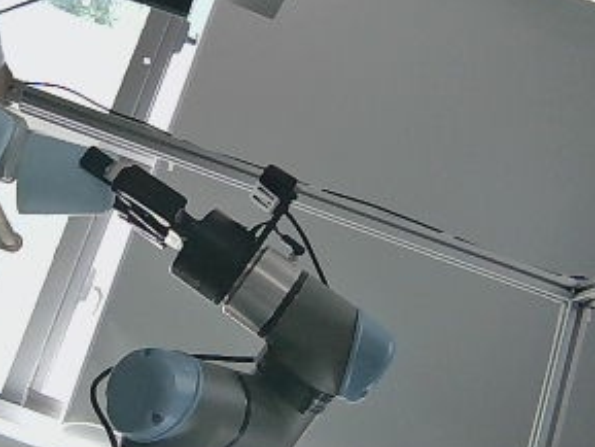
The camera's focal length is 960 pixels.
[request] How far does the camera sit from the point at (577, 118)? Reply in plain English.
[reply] Maybe 292 centimeters.
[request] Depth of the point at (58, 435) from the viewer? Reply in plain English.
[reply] Roughly 244 centimeters.
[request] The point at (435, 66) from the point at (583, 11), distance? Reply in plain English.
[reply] I get 49 centimeters.
